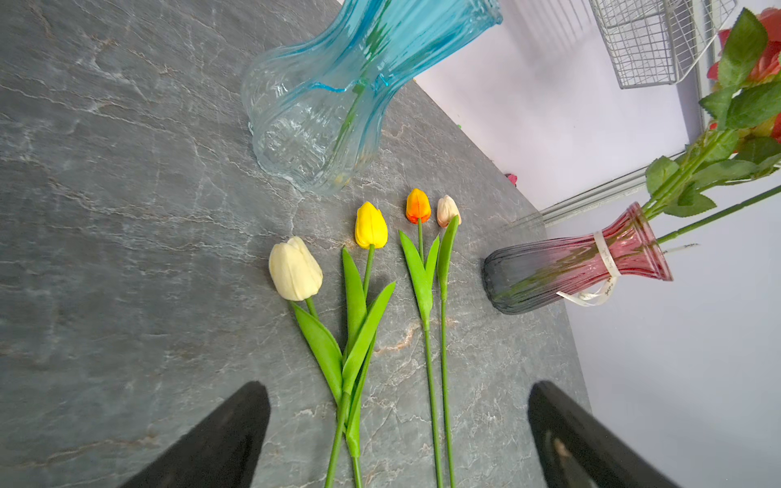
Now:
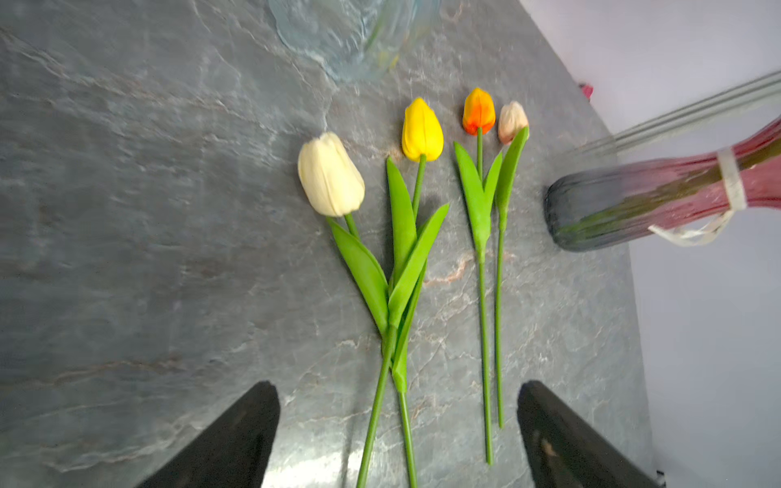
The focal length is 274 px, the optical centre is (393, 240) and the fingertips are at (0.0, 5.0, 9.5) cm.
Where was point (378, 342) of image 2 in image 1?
[333, 409]
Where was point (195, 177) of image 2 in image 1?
[184, 276]
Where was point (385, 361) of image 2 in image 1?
[339, 426]
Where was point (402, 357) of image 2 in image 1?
[355, 422]
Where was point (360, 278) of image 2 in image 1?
[318, 352]
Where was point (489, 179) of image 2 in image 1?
[429, 259]
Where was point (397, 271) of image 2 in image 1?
[350, 343]
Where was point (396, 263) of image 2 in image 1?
[349, 336]
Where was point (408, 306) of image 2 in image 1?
[359, 374]
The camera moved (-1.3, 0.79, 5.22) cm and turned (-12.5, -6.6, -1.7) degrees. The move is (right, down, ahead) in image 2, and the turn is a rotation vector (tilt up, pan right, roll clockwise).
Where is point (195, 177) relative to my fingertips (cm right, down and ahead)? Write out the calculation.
In image 1: (184, 276)
Lens distortion: small
Corrected for the turn = (184, 276) rotated by (12.5, 6.6, 1.7) degrees = (230, 210)
Shift in x = 230 - 195 = 35 px
Pixels from centre = 230 - 393 = -163 px
Depth = (focal length * move right - pixels from centre * move ahead) / shift = (274 * (-1.3) - (-163) * 5.22) / 35 = (-356.2 - (-850.86)) / 35 = 494.66 / 35 = 14.1 cm
Right of the camera ≈ -10.2 cm
Down from the camera ≈ -3.0 cm
From the fingertips = (right, down, depth) - fingertips = (-10.2, -3.0, 14.1) - (0.0, 5.0, 9.5) = (-10.2, -8.0, 4.6) cm
Is that point where the fingertips would close? no
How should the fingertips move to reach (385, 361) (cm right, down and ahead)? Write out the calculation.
In image 1: (339, 426)
Lens distortion: small, but non-square pixels can throw off triangulation
Estimated depth ≈ 17.8 cm
Right of the camera ≈ -0.5 cm
Down from the camera ≈ 7.3 cm
From the fingertips = (right, down, depth) - fingertips = (-0.5, 7.3, 17.8) - (0.0, 5.0, 9.5) = (-0.5, 2.3, 8.3) cm
Is that point where the fingertips would close? no
